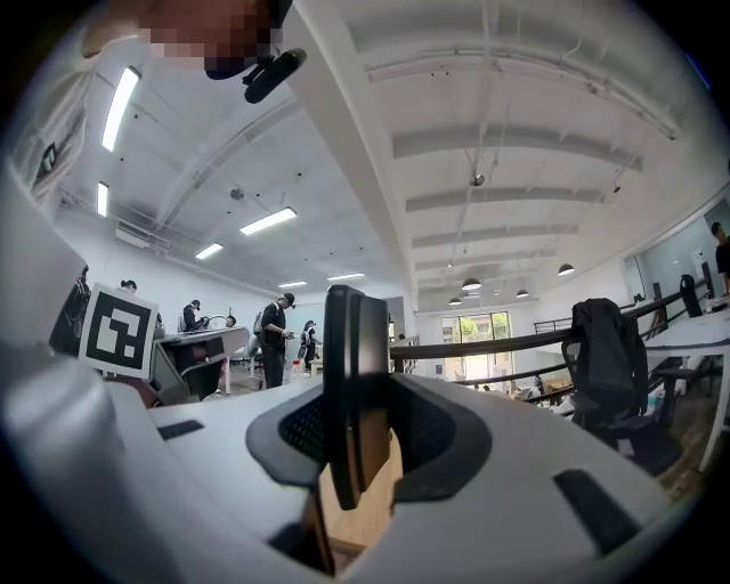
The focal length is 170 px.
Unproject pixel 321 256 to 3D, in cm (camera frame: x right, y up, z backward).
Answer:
(-166.6, 121.6, -591.9)

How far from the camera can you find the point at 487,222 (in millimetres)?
4008

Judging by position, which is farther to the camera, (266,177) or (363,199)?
(266,177)

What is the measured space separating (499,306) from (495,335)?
1.34 metres

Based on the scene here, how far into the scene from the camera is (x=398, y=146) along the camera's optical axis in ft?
7.06

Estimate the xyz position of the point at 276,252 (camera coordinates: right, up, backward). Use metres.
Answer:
(-3.131, 1.293, -5.429)

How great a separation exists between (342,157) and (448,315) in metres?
7.59

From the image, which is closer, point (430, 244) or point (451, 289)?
point (430, 244)

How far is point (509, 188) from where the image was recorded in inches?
111.06

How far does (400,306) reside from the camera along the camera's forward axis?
644.0cm

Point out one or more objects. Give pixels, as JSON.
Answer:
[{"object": "calculator", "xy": [346, 388]}]

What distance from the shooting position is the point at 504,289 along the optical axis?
6511 mm

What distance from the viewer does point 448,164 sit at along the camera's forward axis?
2.53 metres

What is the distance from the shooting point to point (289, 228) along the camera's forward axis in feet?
13.88

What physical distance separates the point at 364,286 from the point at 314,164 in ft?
15.98

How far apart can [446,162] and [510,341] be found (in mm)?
3081

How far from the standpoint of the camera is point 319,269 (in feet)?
22.91

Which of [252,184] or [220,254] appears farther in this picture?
[220,254]
